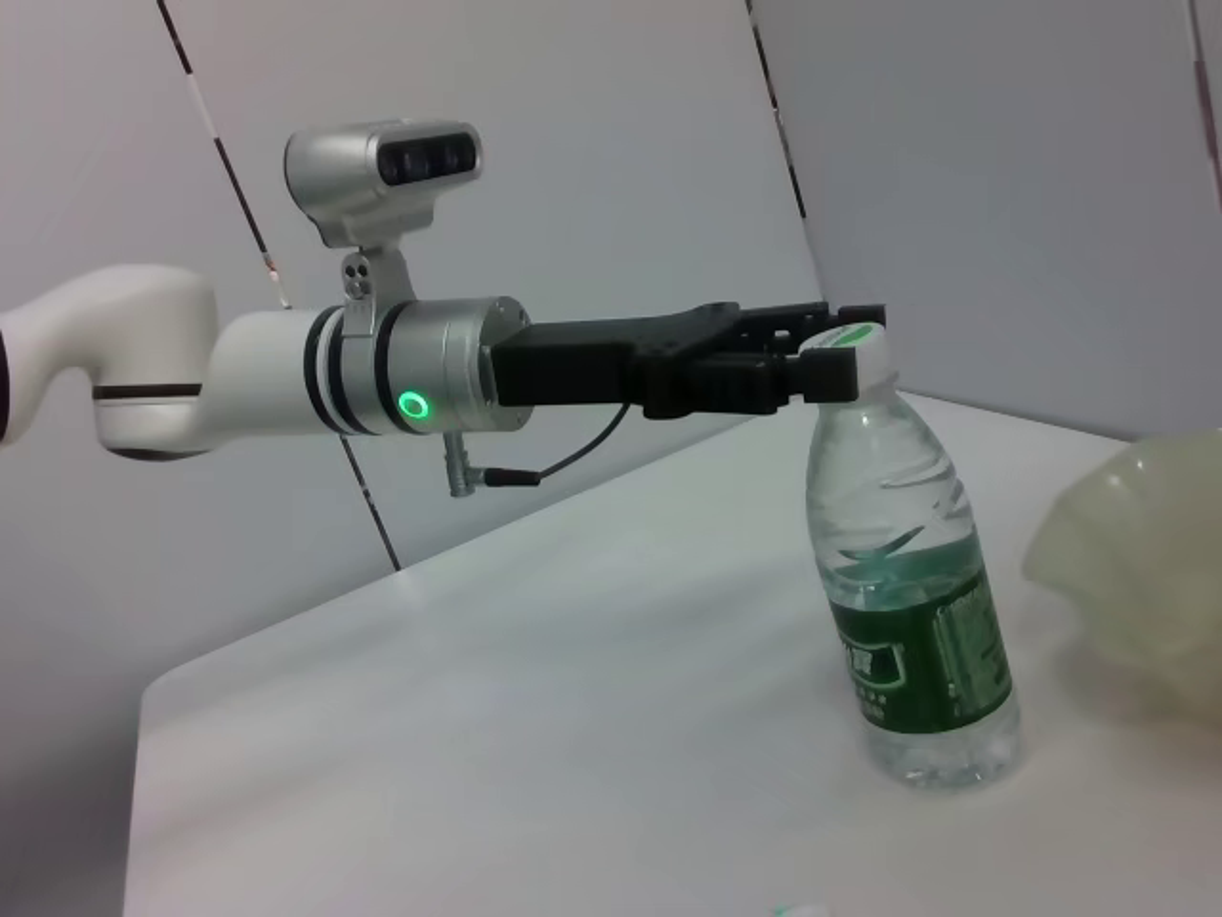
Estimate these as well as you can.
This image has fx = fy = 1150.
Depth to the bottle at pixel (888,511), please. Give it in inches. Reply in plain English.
Seen from the camera, the bottle at pixel (888,511) lies at a depth of 16.4 inches.

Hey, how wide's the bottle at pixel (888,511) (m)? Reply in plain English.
The physical width of the bottle at pixel (888,511) comes out to 0.059 meters.

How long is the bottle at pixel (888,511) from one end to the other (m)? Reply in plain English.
The object referred to as the bottle at pixel (888,511) is roughly 0.181 meters long.

